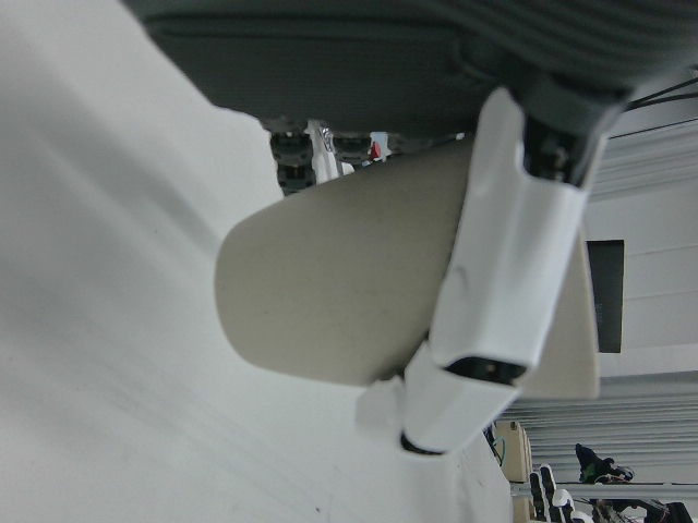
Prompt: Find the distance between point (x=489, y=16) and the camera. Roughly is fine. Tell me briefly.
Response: The estimated depth of point (x=489, y=16) from the camera is 8 centimetres.

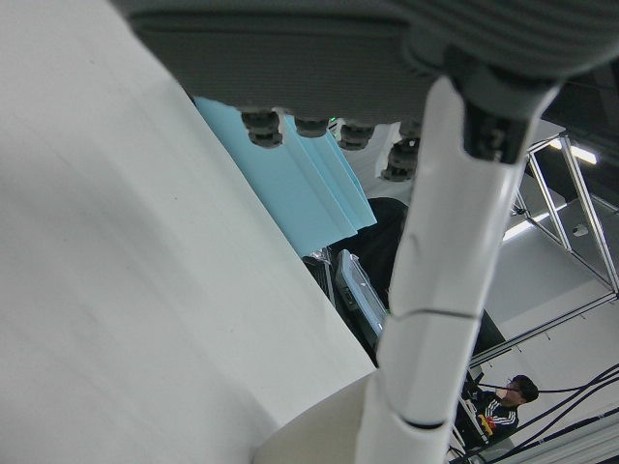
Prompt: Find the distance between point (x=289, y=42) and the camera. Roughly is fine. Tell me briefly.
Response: The estimated depth of point (x=289, y=42) from the camera is 9 centimetres.

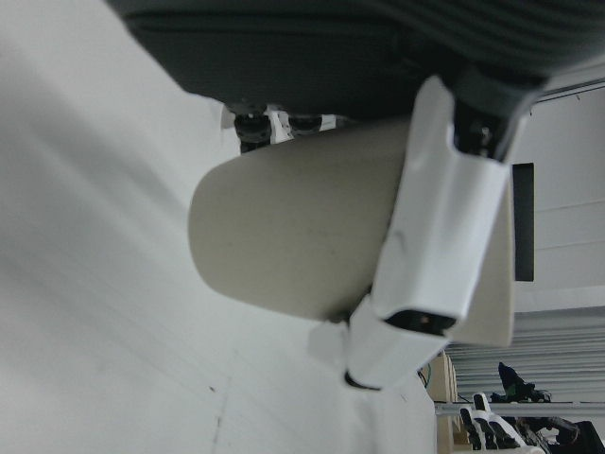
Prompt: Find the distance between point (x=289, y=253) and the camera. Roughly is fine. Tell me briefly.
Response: The estimated depth of point (x=289, y=253) from the camera is 13 centimetres.

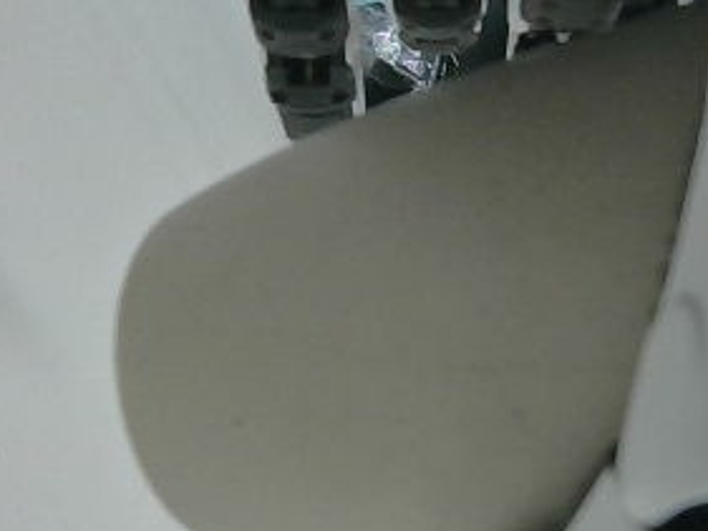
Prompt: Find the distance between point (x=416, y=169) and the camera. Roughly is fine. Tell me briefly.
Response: The estimated depth of point (x=416, y=169) from the camera is 14 centimetres.

